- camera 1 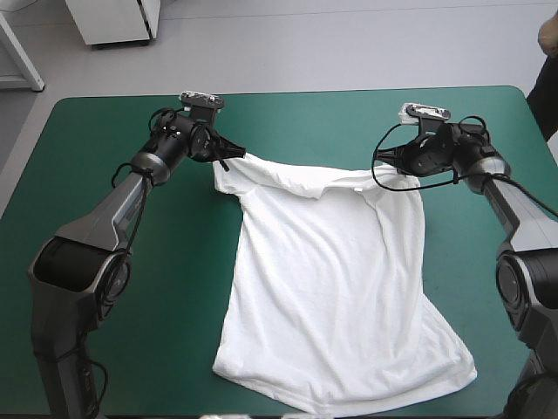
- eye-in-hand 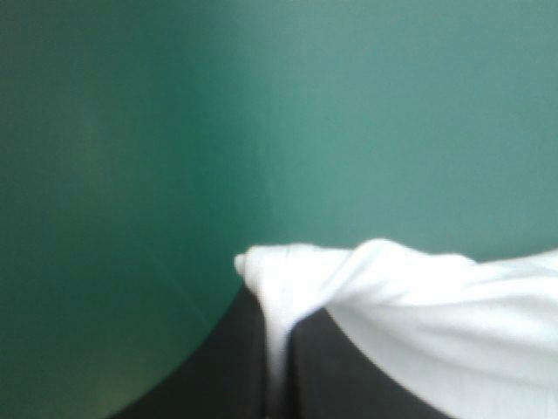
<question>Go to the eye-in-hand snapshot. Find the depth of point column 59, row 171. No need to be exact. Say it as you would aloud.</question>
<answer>Two hundred thirty-three millimetres</answer>
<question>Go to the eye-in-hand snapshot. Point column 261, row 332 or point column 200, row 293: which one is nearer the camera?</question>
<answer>Point column 261, row 332</answer>
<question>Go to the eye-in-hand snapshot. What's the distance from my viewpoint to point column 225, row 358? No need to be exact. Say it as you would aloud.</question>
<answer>Seventy-five millimetres</answer>
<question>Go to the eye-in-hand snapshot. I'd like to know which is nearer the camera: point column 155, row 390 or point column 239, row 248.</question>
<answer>Point column 155, row 390</answer>
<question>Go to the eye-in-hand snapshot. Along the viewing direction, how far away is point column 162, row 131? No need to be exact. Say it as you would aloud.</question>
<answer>Two hundred thirty-one millimetres</answer>
